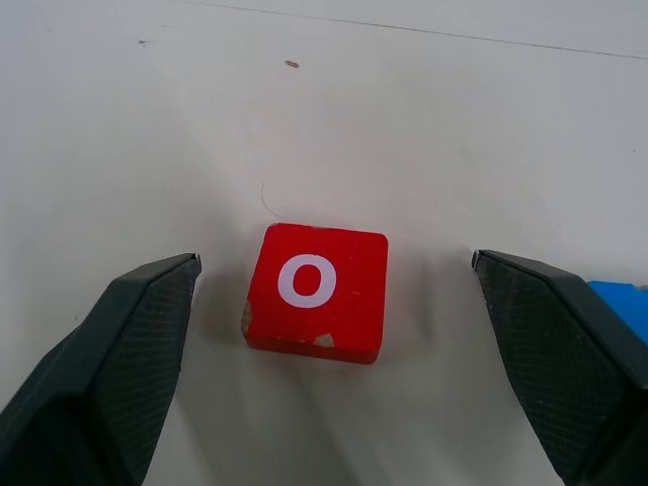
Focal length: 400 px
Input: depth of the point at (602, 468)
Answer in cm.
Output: 6.0
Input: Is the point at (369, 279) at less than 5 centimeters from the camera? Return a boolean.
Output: false
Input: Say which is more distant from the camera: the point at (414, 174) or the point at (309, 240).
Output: point at (414, 174)
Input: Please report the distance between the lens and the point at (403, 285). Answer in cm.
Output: 10.6
